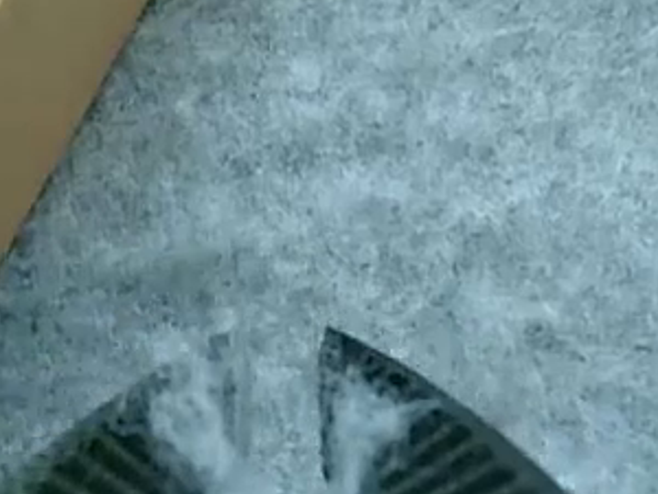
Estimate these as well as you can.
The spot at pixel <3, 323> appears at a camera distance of 16.3 centimetres.
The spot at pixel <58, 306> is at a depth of 16.2 centimetres.
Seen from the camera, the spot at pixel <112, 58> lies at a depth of 16.9 centimetres.
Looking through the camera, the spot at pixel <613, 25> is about 16.0 centimetres away.
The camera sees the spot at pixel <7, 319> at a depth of 16.3 centimetres.
